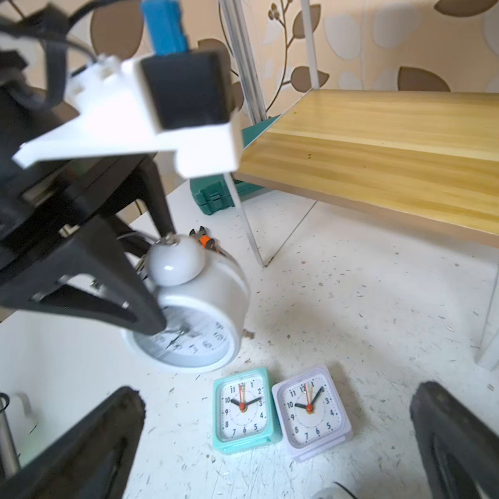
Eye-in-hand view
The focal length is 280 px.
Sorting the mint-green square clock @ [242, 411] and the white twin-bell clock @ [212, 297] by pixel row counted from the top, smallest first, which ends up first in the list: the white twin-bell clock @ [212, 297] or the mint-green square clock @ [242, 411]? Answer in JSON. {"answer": "the white twin-bell clock"}
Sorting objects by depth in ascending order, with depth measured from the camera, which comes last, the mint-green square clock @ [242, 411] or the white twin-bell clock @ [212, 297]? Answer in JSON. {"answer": "the mint-green square clock"}
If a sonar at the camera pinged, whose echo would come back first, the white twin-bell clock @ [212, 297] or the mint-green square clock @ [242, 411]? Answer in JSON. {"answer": "the white twin-bell clock"}
